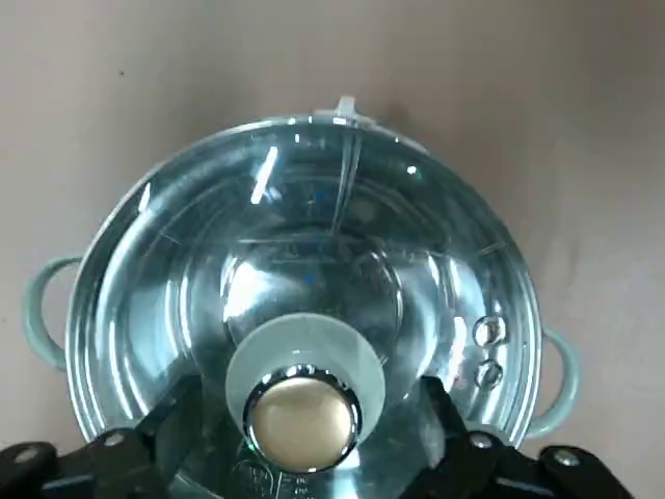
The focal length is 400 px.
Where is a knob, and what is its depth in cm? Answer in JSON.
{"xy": [301, 411], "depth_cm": 13.2}
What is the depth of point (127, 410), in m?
0.218
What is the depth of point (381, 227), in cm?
22.3
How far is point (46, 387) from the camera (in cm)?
34.8
